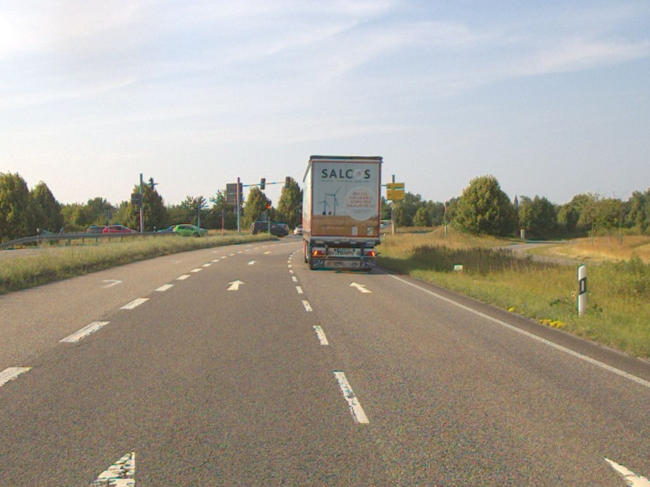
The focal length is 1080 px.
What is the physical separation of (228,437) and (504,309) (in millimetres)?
14384

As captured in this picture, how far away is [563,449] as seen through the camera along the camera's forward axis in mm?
7712

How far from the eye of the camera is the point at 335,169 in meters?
38.4

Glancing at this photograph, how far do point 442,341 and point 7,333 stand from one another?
612 cm

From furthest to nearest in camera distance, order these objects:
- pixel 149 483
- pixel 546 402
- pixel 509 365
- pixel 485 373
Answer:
pixel 509 365, pixel 485 373, pixel 546 402, pixel 149 483

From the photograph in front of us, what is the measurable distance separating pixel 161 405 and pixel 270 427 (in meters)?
1.36

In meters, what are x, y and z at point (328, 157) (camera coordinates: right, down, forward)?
(0.10, -2.94, 38.38)

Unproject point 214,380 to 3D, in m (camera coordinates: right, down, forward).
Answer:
(-1.11, 1.31, 10.77)

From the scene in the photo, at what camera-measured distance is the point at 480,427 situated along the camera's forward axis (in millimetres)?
8522

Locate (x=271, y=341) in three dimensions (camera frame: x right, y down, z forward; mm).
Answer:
(-719, 1260, 14486)

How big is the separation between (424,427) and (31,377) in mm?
4448

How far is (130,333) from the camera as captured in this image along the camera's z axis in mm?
15427

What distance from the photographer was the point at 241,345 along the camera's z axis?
45.7 feet

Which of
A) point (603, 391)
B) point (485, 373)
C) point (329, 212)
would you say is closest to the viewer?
point (603, 391)

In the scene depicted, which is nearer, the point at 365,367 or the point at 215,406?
the point at 215,406

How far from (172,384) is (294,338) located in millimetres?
4684

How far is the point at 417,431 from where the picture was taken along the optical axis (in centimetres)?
831

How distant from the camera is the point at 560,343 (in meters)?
15.0

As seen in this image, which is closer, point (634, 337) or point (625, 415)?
point (625, 415)

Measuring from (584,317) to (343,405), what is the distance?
9.13 meters

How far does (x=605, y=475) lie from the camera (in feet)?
22.3

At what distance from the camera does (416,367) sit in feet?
39.6
